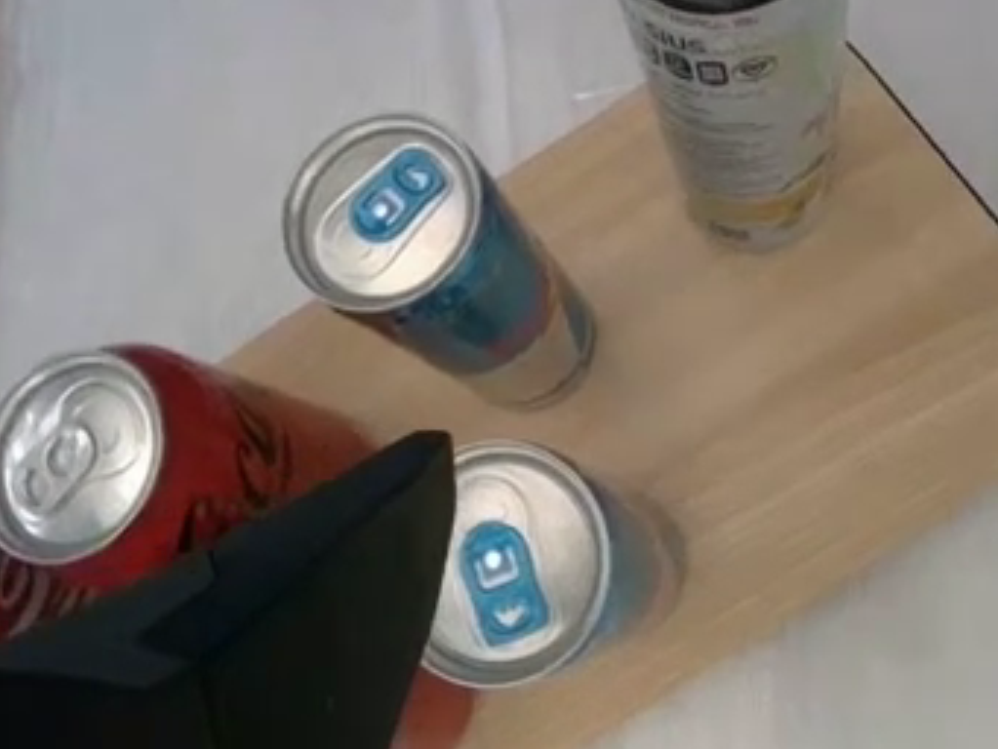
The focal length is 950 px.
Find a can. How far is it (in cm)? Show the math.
Location: (414, 247)
Edges: (398, 344), (493, 186)
Size in pixels = √((493 - 398)² + (344 - 186)²) = 184 px
Actual size ≈ 4.7 cm
Distance from the camera = focal length × actual size / size in pixels = 950 × 4.7 / 184 = 24.3 cm
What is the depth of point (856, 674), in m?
0.35
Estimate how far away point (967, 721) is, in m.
0.34
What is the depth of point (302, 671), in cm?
7.3
